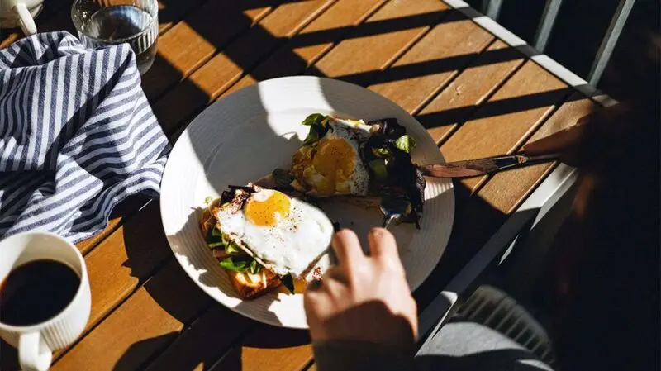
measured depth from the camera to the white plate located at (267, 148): 110.8 cm.
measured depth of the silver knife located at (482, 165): 109.3 cm.
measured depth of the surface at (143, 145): 109.1 cm.
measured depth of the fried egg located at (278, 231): 103.1 cm.
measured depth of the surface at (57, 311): 95.8 cm.
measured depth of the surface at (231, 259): 102.0 cm.
